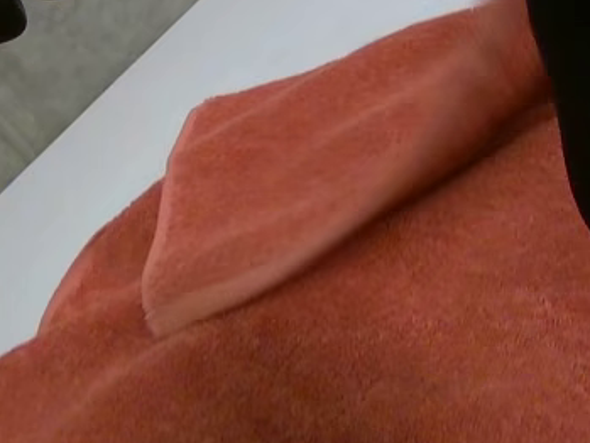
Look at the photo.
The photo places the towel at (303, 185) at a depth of thirty-four centimetres.
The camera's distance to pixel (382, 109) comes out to thirty-six centimetres.
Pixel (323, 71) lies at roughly forty-one centimetres from the camera.
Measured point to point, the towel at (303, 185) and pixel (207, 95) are twenty-five centimetres apart.
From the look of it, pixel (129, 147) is fifty-six centimetres from the camera.
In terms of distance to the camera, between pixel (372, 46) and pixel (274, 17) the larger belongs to pixel (274, 17).
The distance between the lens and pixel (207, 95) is fifty-six centimetres.
